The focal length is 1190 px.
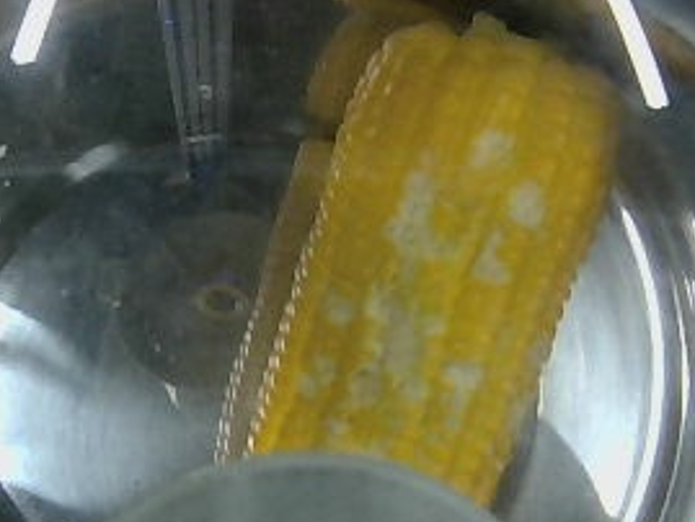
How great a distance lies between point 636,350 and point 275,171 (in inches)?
3.58

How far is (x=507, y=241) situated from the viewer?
0.215 metres

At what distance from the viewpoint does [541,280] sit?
0.219 meters

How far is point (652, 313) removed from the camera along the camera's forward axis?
272 mm

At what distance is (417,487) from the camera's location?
156 millimetres

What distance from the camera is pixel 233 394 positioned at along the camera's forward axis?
28.1 centimetres

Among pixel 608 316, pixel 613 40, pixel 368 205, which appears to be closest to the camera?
pixel 613 40

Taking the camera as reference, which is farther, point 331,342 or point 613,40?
point 331,342

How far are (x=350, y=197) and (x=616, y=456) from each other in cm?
10.5

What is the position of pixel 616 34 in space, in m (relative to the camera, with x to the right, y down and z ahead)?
(0.043, -0.037, 0.198)

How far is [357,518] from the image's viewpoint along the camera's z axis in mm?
150

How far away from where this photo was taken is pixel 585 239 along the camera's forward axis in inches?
8.79

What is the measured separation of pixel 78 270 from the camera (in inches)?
10.59

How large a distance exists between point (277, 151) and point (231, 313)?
0.041 m

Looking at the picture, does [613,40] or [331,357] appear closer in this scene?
[613,40]

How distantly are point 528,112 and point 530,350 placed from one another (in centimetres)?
4.5

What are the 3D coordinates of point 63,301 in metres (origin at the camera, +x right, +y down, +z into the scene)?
(-0.065, 0.009, 0.271)

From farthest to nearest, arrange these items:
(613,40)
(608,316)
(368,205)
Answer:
(608,316)
(368,205)
(613,40)

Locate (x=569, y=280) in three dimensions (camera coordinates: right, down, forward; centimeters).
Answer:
(4.0, 0.4, 22.5)

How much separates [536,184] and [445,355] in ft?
0.113

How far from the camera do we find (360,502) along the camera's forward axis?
0.152 meters

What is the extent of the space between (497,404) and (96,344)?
3.92 inches
